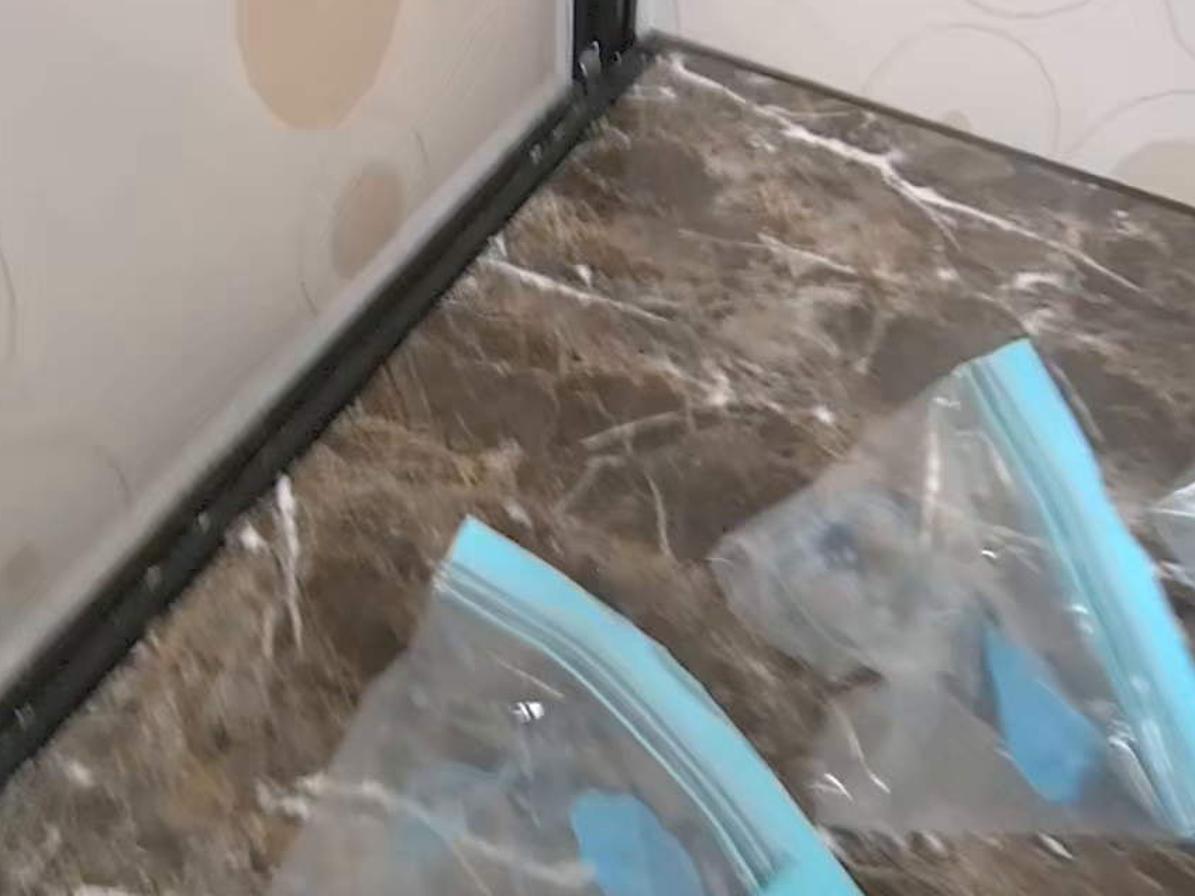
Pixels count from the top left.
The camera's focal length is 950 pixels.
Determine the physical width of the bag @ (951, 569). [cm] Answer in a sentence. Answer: A grasp on the bag @ (951, 569) requires a jaw opening of about 11.1 centimetres.
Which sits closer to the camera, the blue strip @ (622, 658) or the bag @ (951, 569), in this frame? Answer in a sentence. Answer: Between the bag @ (951, 569) and the blue strip @ (622, 658), the nearer to the camera turns out to be the blue strip.
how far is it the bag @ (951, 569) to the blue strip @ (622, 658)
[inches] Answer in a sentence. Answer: The distance from the bag @ (951, 569) to the blue strip @ (622, 658) is 5.1 inches.
